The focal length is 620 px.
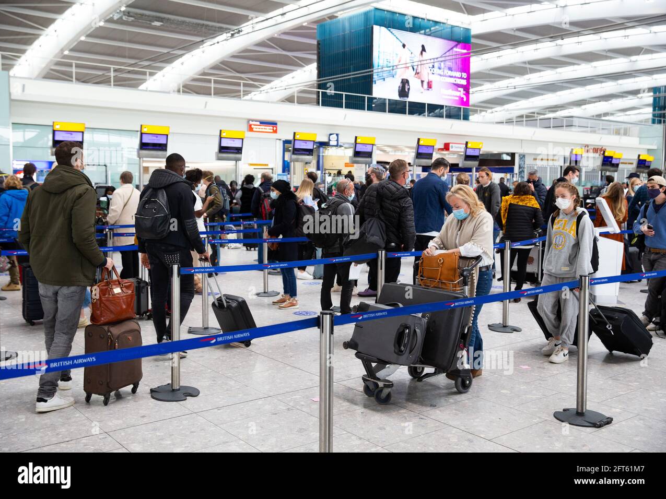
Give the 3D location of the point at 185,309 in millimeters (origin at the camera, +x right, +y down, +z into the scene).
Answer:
(-1238, 501, 5164)

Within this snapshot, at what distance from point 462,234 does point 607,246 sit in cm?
386

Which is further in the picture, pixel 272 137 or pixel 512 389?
pixel 272 137

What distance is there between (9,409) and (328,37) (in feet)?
83.3

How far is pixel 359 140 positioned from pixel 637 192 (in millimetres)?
9600

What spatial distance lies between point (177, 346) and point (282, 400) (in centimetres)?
164

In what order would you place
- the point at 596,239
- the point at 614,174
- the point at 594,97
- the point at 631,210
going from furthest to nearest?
the point at 594,97 → the point at 614,174 → the point at 631,210 → the point at 596,239

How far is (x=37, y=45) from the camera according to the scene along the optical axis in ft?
91.9

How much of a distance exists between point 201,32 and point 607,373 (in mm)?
25956

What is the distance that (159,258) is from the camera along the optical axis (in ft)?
16.8

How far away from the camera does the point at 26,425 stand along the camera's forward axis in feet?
12.5

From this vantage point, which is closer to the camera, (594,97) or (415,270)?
(415,270)

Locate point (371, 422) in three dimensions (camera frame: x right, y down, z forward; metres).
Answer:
(0.24, 1.09, 3.89)

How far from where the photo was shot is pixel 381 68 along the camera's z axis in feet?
84.6

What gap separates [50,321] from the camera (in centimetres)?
413

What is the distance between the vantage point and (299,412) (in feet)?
13.3

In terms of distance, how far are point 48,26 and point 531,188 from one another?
948 inches

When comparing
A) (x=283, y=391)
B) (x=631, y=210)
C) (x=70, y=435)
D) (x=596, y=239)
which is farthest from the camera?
(x=631, y=210)

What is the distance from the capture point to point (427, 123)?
24965 millimetres

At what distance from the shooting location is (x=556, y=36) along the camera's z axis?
17.2 metres

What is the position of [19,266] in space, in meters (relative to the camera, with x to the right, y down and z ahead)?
(-4.75, 0.26, 9.33)

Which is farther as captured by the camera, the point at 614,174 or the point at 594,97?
the point at 594,97

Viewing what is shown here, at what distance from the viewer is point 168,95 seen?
18766mm
